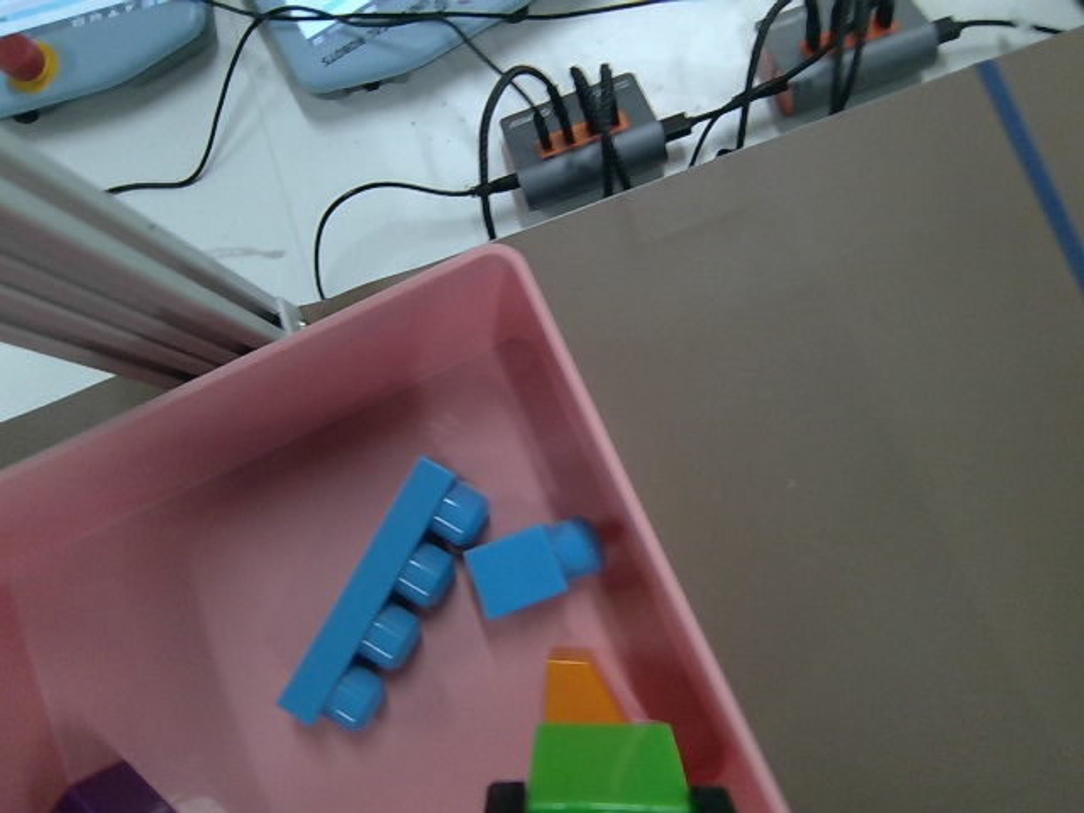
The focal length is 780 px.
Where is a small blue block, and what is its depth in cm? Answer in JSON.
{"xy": [525, 568], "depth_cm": 34.4}
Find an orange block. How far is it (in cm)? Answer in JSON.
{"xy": [578, 693], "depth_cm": 33.4}
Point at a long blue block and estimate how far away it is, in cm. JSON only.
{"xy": [431, 498], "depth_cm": 35.4}
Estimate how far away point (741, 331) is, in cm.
38.4
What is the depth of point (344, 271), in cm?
52.4
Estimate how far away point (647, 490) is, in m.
0.377
